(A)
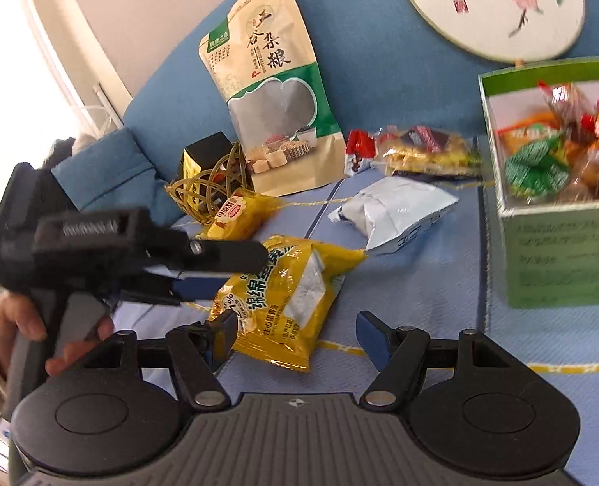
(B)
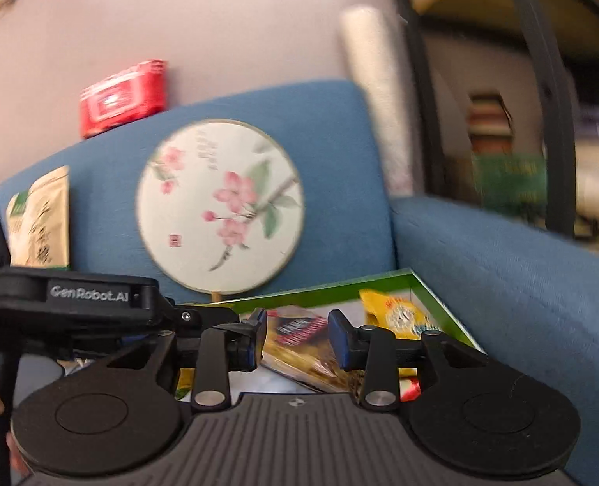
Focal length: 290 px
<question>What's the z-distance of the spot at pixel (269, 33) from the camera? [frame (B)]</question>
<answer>0.387 meters</answer>
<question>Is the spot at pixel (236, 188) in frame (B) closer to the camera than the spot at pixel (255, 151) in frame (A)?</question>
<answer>yep</answer>
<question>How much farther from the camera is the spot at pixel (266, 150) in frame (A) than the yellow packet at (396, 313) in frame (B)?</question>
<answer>0.142 meters</answer>
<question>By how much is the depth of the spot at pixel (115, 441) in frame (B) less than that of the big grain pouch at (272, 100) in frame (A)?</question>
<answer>0.277 meters</answer>
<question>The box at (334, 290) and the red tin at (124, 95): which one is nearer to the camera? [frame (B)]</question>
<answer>the box</answer>
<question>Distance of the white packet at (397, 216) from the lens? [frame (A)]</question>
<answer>0.174 meters</answer>
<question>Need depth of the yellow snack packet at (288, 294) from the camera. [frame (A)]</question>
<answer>0.165 meters</answer>
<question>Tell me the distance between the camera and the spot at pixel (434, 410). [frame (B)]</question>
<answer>0.049 meters</answer>
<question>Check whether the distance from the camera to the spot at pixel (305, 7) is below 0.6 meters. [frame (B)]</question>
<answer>yep</answer>
